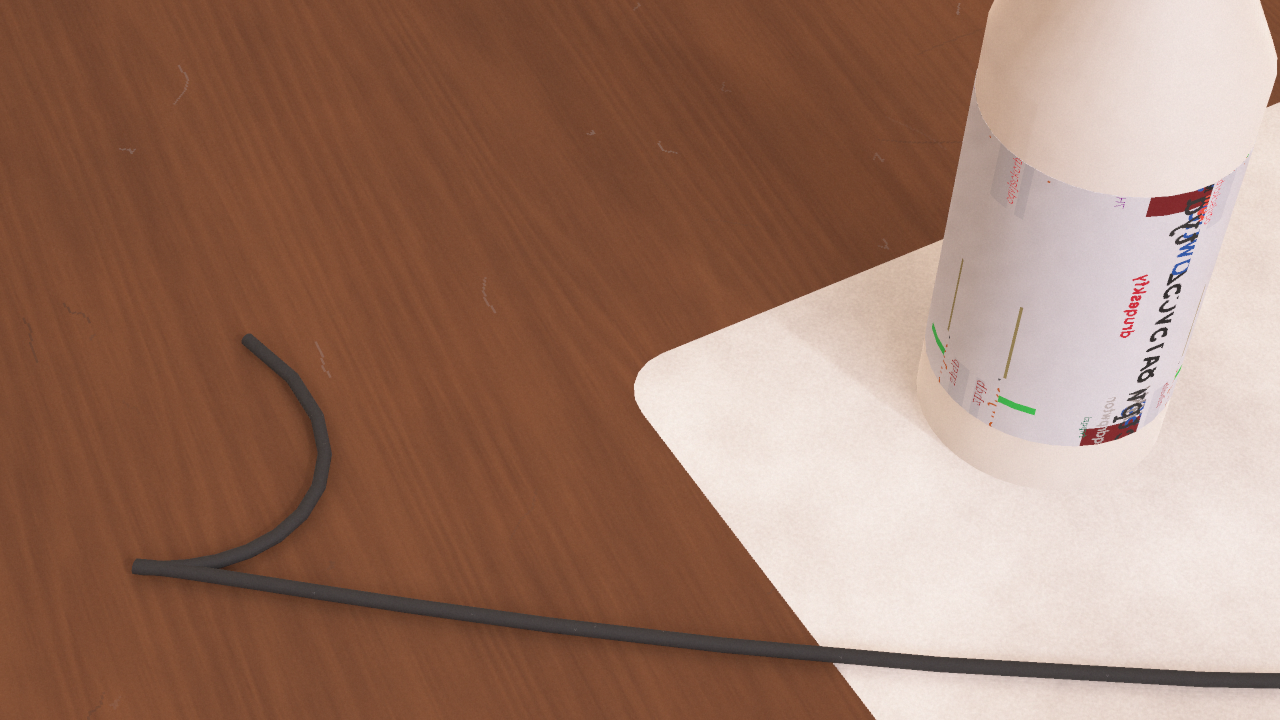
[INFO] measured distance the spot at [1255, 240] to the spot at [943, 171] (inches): 3.1
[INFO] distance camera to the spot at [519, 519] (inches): 18.4
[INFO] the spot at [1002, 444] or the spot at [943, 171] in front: spot at [1002, 444]
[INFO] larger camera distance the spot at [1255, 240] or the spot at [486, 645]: spot at [1255, 240]
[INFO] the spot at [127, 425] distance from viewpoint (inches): 18.9
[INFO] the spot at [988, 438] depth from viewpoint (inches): 18.6
